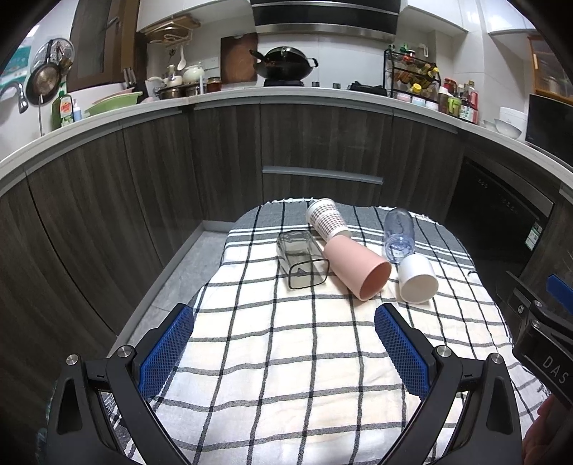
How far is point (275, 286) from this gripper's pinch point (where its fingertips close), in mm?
227

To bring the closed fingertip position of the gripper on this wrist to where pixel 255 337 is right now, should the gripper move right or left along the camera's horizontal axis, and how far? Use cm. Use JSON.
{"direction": "left", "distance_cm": 3.8}

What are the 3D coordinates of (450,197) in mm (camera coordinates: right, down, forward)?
(863, -236, 883)

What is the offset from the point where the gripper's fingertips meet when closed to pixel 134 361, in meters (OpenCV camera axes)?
(-0.055, 0.009, -0.072)

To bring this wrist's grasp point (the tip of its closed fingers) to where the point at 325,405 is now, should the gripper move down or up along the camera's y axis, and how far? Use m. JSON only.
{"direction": "down", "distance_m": 0.151}

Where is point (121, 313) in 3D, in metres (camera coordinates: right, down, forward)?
(-0.620, 0.270, 0.644)

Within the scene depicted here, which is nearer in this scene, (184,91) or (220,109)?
(220,109)

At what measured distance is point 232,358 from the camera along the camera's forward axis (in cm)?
24.9

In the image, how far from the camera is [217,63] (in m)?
1.126

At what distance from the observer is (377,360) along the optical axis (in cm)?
24.2

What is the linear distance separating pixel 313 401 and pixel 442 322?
246 mm

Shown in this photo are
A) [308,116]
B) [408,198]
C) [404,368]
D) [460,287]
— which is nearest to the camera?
[404,368]

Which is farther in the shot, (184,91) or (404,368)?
(184,91)

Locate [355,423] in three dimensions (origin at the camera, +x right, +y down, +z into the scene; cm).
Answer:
(8.0, 20.3, 17.4)

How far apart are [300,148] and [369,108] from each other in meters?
0.368

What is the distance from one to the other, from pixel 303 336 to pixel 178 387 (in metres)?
0.180

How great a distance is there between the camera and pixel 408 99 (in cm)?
89.7

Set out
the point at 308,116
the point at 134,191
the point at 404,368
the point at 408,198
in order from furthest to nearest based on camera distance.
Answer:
the point at 408,198
the point at 308,116
the point at 134,191
the point at 404,368

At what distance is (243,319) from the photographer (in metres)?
0.300

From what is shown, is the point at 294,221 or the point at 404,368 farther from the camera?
the point at 294,221

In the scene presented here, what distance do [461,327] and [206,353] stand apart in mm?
402

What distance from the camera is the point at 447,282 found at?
1.139 feet

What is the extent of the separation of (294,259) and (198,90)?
1404mm

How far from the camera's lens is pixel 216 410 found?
7.39 inches

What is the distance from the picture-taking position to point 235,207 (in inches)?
46.82

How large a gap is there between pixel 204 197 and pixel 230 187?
0.186 metres

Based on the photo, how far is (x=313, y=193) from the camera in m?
1.061
